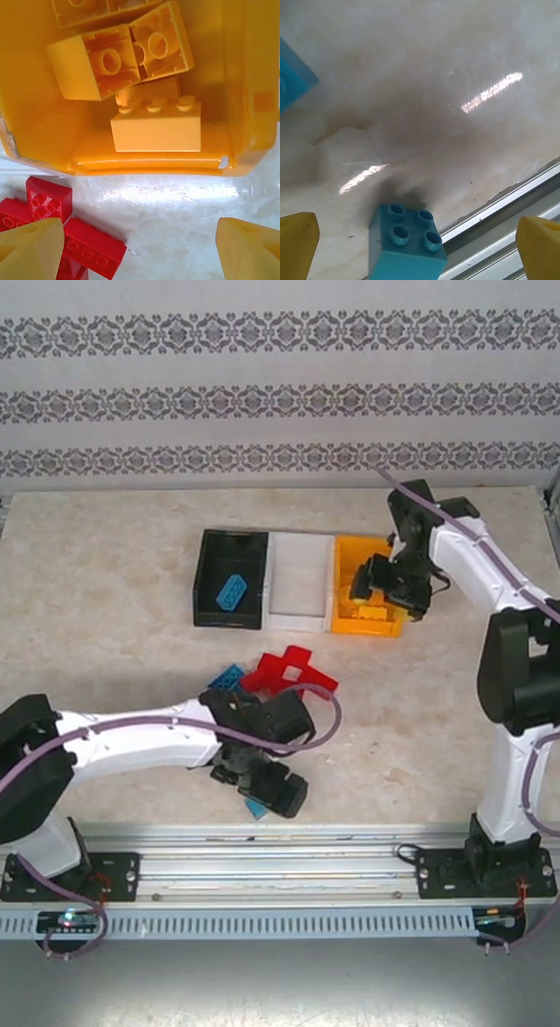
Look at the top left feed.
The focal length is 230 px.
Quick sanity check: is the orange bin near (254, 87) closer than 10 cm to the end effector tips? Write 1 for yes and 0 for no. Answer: 1
